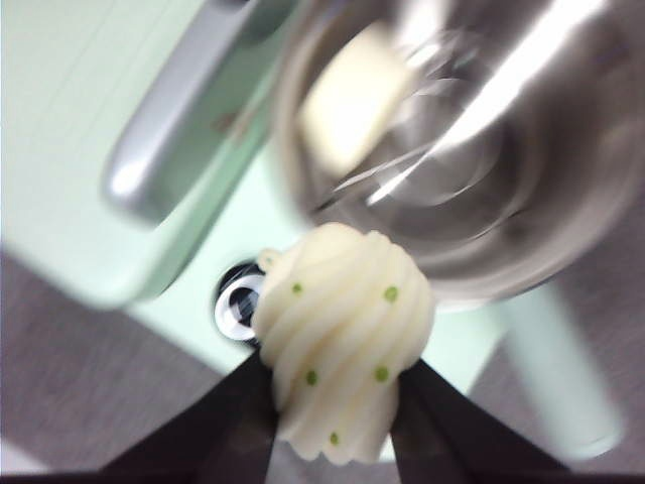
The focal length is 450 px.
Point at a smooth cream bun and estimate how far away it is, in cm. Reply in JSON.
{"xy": [354, 96], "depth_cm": 19.7}
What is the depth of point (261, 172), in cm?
27.0
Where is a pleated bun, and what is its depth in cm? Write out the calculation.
Position in the image: (341, 338)
Edge pixels: (328, 460), (351, 227)
Apparent size = √((351 − 328)² + (460 − 227)²) = 234 px
Actual size ≈ 5.4 cm
Depth = focal length × actual size ÷ apparent size = 450 × 5.4 ÷ 234 = 10.4 cm
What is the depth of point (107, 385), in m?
0.323
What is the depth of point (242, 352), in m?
0.267
